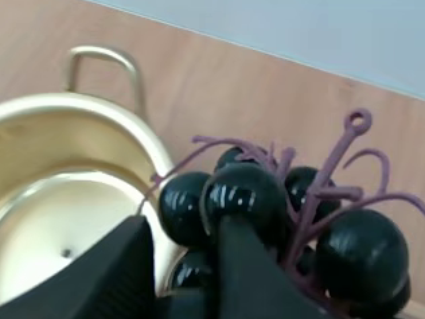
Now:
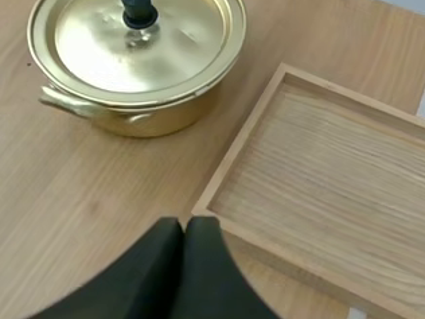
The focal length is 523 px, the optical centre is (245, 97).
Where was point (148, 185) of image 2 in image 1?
out of view
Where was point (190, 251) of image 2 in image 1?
on the gripper
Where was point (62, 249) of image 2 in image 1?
out of view
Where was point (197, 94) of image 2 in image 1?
out of view
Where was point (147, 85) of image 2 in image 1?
out of view
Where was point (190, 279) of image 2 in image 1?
on the gripper
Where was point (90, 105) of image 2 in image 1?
out of view
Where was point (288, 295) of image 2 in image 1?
out of view
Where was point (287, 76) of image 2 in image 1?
hidden
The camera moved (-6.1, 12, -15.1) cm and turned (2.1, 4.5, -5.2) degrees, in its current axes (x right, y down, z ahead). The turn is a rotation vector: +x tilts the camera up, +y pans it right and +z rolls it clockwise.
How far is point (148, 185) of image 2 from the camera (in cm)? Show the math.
In image 1: out of view, so can't triangulate
Estimated depth ≈ 40.7 cm
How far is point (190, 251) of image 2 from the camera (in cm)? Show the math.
In image 1: it moves with the camera, so can't triangulate
Estimated depth ≈ 10.1 cm
